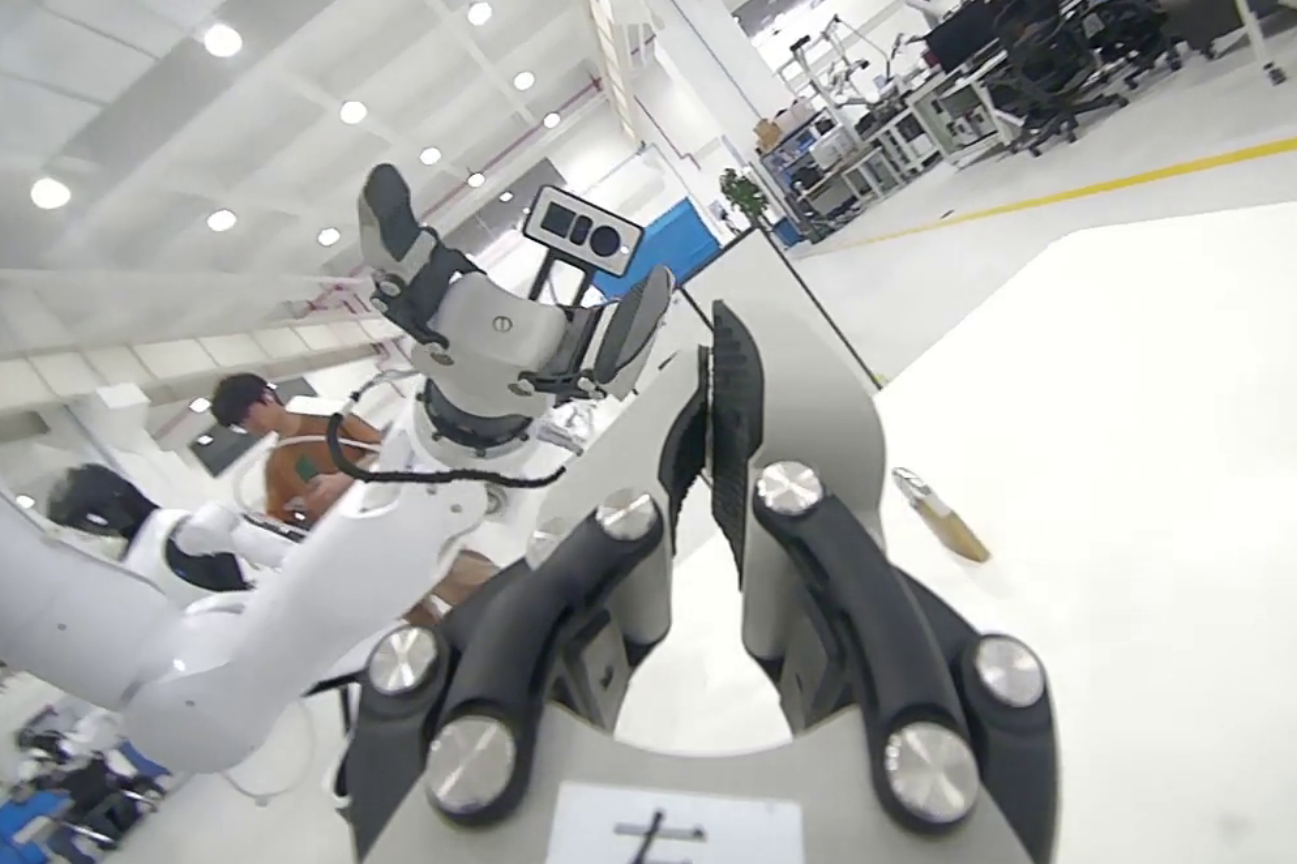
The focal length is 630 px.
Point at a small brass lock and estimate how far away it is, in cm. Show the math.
Pixel: (941, 514)
Opposite edges: (897, 467), (978, 562)
Apparent size = √((978 - 897)² + (562 - 467)²) = 125 px
Real size ≈ 6.7 cm
Depth = focal length · real size / apparent size = 630 · 6.7 / 125 = 33.8 cm
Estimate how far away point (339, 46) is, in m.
4.339
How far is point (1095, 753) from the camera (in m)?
0.221
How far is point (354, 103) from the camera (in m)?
4.903
